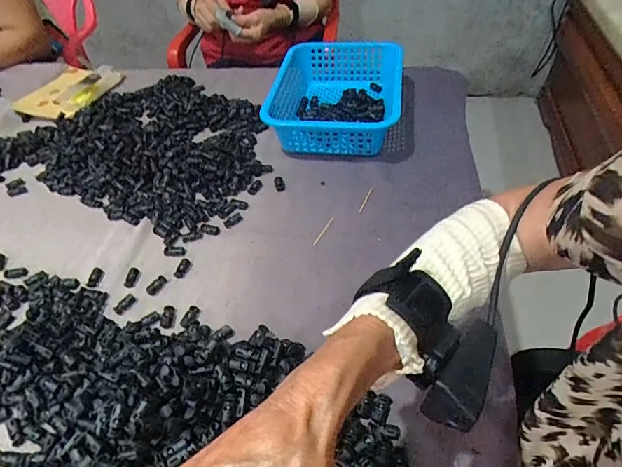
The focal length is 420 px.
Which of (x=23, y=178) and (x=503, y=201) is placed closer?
(x=503, y=201)

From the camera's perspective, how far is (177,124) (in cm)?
77.6

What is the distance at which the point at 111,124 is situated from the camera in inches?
30.21

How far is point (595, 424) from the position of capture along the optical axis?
1.013 feet

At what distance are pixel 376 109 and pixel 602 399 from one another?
591 millimetres

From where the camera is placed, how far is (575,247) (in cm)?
25.6

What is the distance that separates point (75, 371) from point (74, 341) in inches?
1.73

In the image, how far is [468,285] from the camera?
278mm

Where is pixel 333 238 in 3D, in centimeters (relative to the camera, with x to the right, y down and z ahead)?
(3.2, 0.6, 57.8)

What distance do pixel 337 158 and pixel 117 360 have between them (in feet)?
1.464

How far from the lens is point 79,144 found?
0.741 meters

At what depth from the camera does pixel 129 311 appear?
0.515 metres

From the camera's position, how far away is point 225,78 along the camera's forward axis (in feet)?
3.363

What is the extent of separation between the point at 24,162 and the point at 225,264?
483 mm

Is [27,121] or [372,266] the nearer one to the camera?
[372,266]

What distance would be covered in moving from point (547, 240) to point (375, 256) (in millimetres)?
287

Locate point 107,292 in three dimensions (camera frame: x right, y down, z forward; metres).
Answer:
(-0.263, 0.076, 0.538)

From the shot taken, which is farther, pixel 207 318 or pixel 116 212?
pixel 116 212

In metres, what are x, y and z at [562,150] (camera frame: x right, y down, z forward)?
(0.933, -0.307, 1.541)

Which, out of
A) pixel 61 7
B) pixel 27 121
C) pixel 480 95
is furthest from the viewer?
pixel 480 95

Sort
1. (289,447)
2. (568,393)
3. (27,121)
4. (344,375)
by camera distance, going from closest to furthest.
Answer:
(289,447) → (344,375) → (568,393) → (27,121)

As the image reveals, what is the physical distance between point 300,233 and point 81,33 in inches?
48.01

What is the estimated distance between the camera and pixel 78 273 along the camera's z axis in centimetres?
56.8
